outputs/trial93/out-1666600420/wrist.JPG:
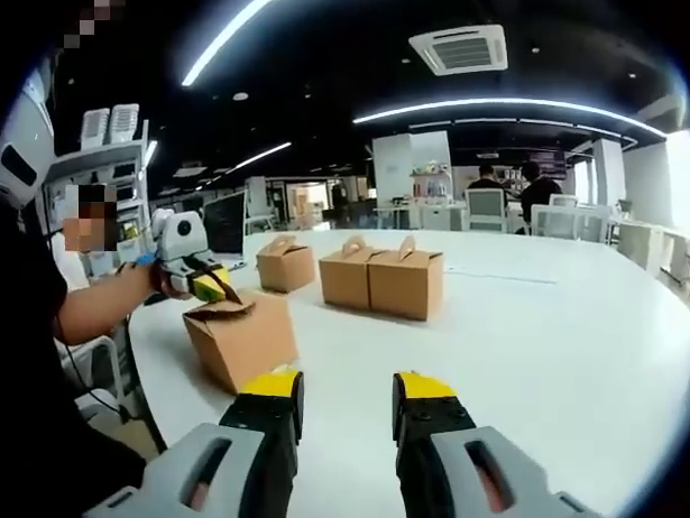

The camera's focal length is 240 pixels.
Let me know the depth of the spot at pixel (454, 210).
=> 311.7 cm
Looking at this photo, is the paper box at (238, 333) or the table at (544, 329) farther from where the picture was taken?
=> the table
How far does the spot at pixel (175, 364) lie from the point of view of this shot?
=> 25.3 cm
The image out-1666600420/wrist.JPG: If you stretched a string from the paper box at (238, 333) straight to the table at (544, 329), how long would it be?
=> 39.6 cm
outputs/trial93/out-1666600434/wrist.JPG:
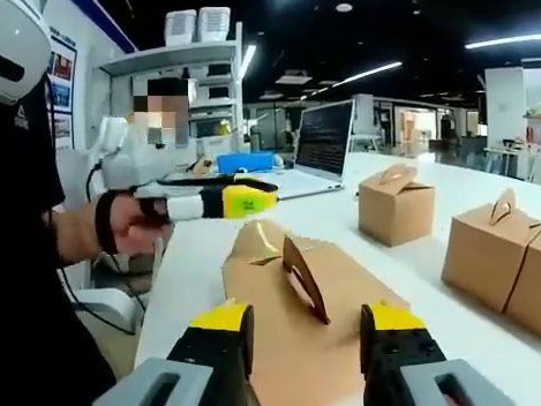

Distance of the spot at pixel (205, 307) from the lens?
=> 25.3 cm
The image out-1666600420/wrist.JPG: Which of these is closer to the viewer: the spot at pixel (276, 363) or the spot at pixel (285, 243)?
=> the spot at pixel (276, 363)
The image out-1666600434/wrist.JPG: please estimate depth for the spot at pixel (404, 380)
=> 4.7 cm
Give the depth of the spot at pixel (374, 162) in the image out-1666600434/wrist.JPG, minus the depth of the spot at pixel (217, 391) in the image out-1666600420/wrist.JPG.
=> 95.1 cm
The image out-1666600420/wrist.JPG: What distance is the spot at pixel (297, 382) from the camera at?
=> 9.2 cm
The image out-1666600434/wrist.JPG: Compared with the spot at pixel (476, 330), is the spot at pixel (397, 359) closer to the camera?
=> yes
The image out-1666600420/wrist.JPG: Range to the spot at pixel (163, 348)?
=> 29.0 cm
